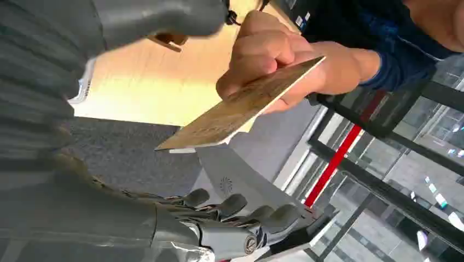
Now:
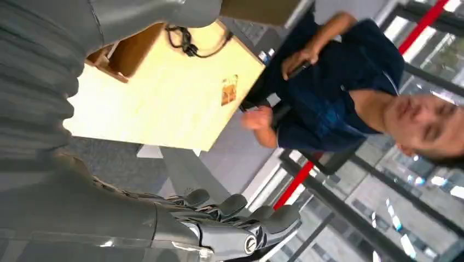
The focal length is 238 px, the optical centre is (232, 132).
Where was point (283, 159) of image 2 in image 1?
[312, 143]
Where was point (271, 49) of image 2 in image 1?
[307, 12]
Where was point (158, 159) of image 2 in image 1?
[191, 153]
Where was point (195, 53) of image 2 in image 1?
[234, 21]
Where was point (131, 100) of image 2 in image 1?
[173, 78]
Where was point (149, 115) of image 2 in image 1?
[190, 95]
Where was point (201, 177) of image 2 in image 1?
[234, 167]
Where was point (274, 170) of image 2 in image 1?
[304, 156]
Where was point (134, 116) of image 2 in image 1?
[177, 96]
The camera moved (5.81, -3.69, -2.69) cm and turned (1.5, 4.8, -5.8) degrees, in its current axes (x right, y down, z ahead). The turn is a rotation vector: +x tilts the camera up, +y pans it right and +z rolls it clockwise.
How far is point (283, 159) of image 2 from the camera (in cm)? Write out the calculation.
Same point in image 1: (312, 143)
Lens distortion: small
With the camera's turn undone = (312, 143) rotated by (-1.5, -4.8, 5.8) degrees = (289, 156)
Parallax in x = 289 - 283 = 6 px, too small to triangulate
Depth ≈ 304.0 cm
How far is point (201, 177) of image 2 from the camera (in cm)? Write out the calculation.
Same point in image 1: (234, 167)
Lens distortion: small
With the camera's turn undone = (234, 167) rotated by (-1.5, -4.8, 5.8) degrees = (210, 173)
Parallax in x = 210 - 201 = 9 px, too small to triangulate
Depth ≈ 145.3 cm
